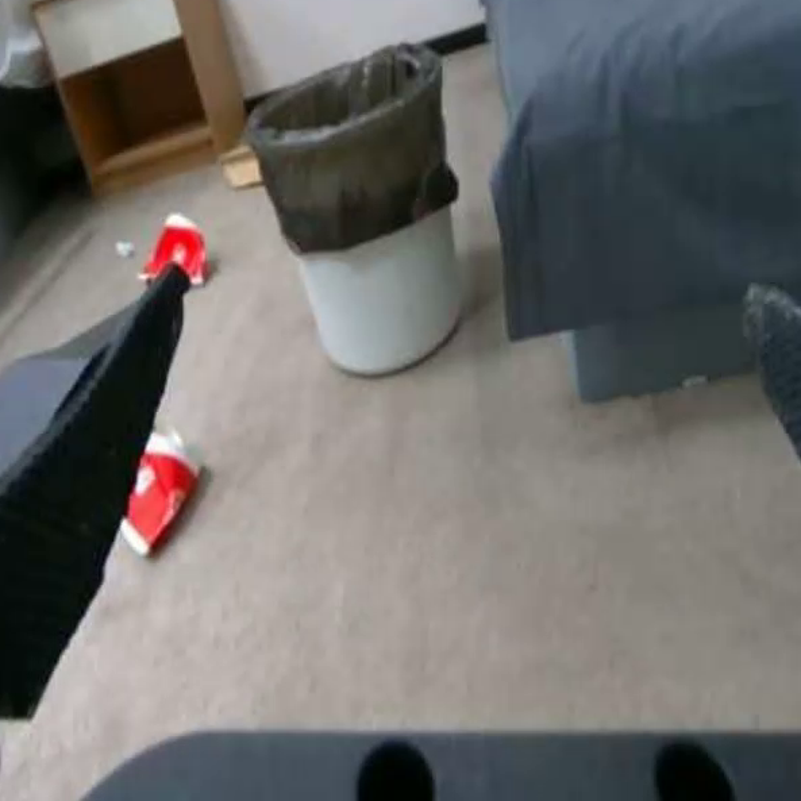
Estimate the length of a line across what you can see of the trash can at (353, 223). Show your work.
Physical span ~ 21.1 cm
Edge pixels: (290, 247), (457, 185)
Span in the image = sqrt((457 - 290)**2 + (247 - 185)**2) = 178 px
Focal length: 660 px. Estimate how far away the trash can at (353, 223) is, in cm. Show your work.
Distance = focal length * physical span / span in the image = 660 * 21.1 / 178 = 78.2 cm
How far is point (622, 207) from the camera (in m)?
0.572
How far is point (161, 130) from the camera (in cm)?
198.7
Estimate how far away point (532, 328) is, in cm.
61.6
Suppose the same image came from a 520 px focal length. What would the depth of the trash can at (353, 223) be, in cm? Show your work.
Distance = focal length * physical span / span in the image = 520 * 21.1 / 178 = 61.6 cm
